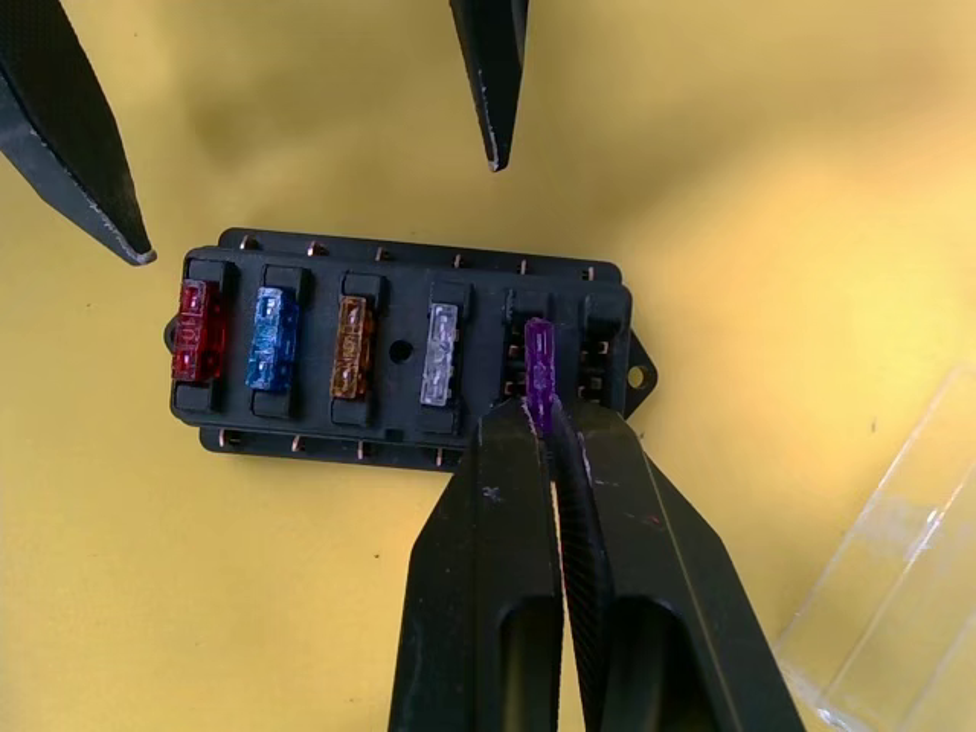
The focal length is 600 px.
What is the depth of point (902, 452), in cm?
14.6
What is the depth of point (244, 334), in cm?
12.7
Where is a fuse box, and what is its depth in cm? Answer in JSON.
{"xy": [368, 351], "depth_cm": 12.4}
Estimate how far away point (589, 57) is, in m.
0.148
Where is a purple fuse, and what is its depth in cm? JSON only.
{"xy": [540, 331], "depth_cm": 11.2}
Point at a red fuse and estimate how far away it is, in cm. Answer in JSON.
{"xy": [199, 349], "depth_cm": 12.1}
